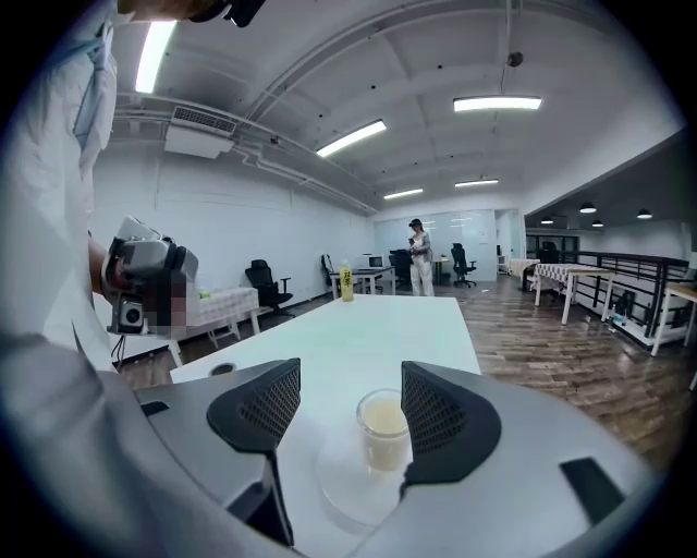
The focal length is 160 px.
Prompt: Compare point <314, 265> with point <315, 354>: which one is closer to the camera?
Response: point <315, 354>

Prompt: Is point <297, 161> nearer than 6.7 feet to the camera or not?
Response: nope

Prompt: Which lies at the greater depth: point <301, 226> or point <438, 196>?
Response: point <438, 196>

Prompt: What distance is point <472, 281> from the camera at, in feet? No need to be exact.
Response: 13 feet

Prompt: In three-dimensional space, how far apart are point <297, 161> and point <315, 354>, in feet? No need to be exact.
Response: 12 feet

